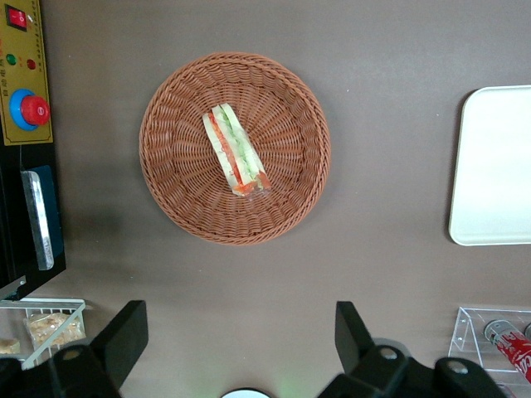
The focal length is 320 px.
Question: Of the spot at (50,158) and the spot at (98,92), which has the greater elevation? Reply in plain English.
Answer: The spot at (50,158) is higher.

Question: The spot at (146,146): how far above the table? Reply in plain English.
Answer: It's 50mm up.

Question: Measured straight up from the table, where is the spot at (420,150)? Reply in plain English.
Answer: Its height is 0mm.

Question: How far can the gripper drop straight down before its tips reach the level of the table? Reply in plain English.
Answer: The drop is 402mm.

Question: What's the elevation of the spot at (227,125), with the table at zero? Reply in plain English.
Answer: Its height is 61mm.

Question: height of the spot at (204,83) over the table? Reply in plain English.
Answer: Its height is 20mm.

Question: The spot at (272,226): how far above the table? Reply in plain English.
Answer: It's 49mm up.

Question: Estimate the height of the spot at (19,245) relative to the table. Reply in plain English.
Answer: Its height is 127mm.

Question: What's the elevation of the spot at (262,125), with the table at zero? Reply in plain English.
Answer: It's 16mm up.

